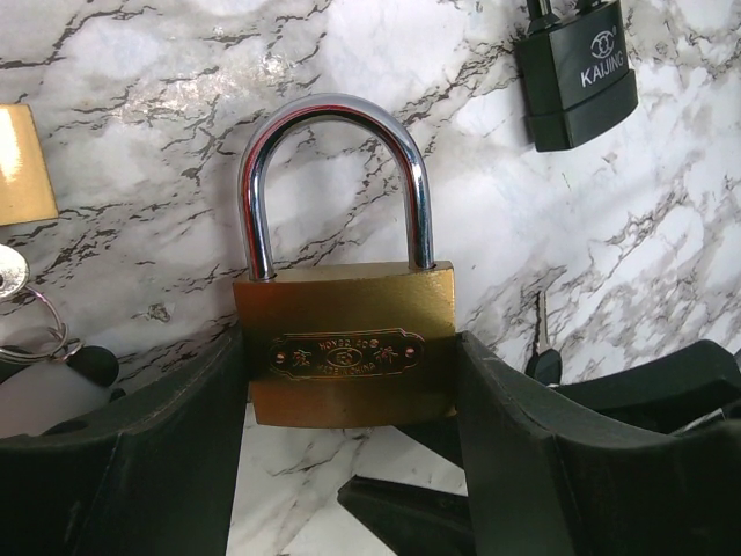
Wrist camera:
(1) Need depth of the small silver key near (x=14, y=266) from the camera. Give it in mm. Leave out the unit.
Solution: 107
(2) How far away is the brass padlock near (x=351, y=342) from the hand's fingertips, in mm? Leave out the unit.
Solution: 13
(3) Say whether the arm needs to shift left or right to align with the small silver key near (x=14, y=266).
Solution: left
